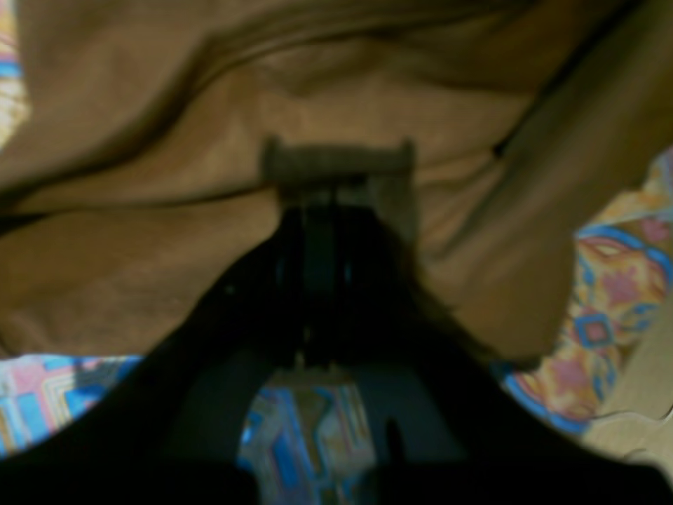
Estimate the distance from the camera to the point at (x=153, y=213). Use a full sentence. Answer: Seen from the camera, the point at (x=153, y=213) lies at a depth of 0.126 m.
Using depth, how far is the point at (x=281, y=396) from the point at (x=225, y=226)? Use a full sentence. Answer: The Euclidean distance from the point at (x=281, y=396) to the point at (x=225, y=226) measures 0.071 m.
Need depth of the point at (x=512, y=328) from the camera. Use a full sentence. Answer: The point at (x=512, y=328) appears at a camera distance of 0.159 m.
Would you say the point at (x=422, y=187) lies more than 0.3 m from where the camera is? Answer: nope
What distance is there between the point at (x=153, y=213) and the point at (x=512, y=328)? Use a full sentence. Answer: The segment joining the point at (x=153, y=213) and the point at (x=512, y=328) has a length of 0.144 m.
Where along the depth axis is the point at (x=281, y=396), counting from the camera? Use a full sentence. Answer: By my estimate, the point at (x=281, y=396) is 0.150 m from the camera.
